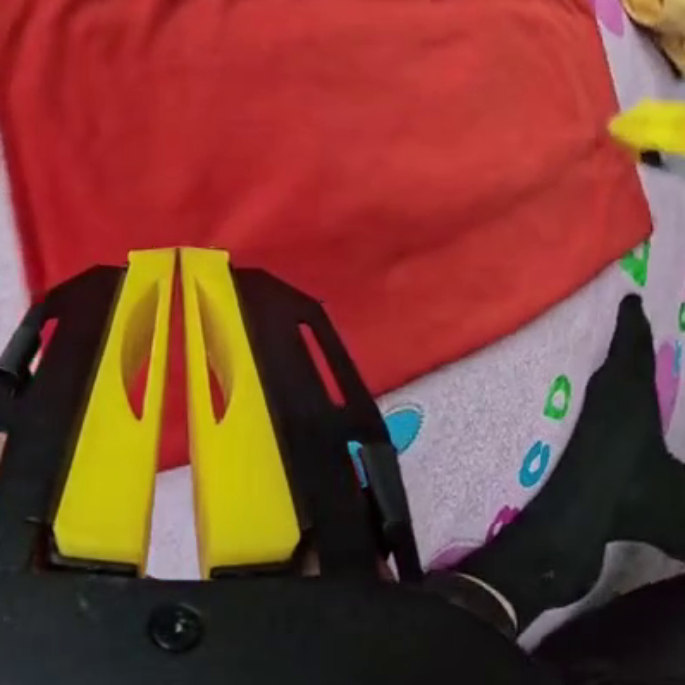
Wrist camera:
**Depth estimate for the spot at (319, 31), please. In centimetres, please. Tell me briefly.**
Seen from the camera, the spot at (319, 31) lies at a depth of 24.4 centimetres.

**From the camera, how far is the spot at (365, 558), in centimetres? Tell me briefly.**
Looking through the camera, the spot at (365, 558) is about 7.1 centimetres away.

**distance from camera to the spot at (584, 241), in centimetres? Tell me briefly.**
Measured from the camera, the spot at (584, 241) is 38.9 centimetres away.

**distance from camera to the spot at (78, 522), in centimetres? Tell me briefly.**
The estimated depth of the spot at (78, 522) from the camera is 6.0 centimetres.

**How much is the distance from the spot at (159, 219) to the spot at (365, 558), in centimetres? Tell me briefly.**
Taking depth into account, the spot at (159, 219) and the spot at (365, 558) are 18.7 centimetres apart.

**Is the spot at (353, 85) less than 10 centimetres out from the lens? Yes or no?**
No.

